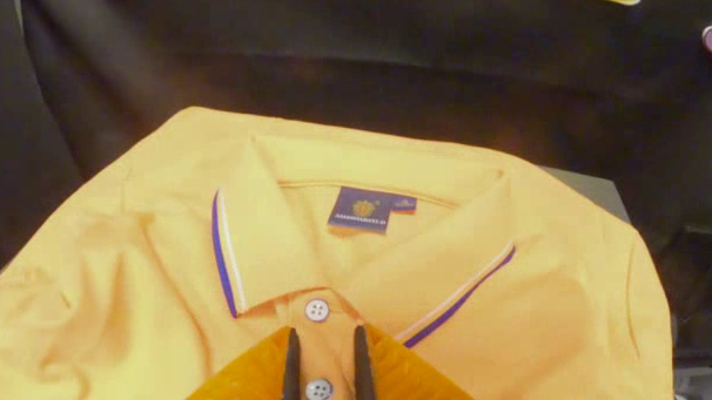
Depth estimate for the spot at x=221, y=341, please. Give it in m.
0.136 meters

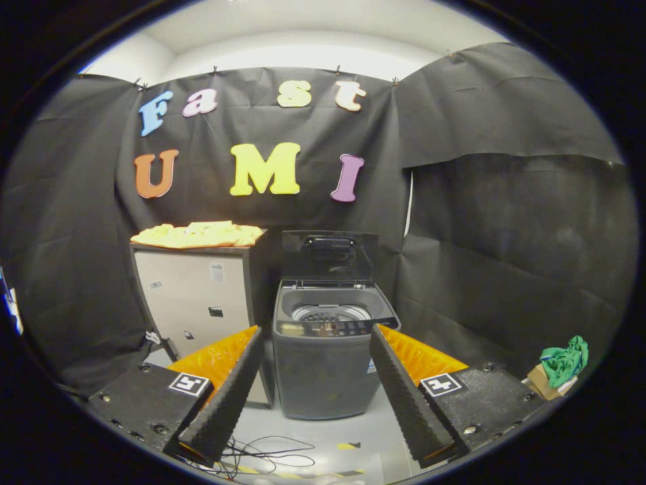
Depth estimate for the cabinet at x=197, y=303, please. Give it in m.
0.501 meters

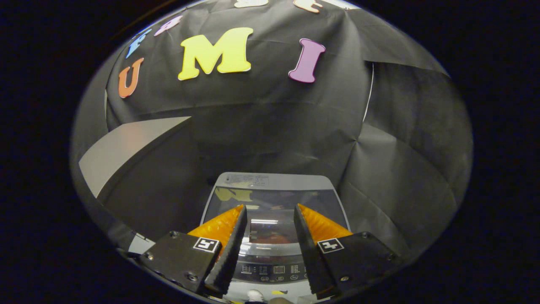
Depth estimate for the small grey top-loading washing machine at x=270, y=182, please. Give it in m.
0.372 meters

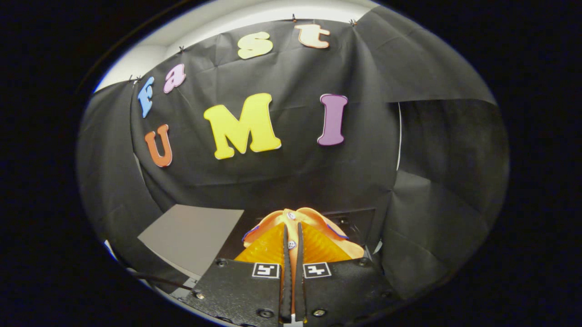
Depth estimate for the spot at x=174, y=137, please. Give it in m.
0.623 meters

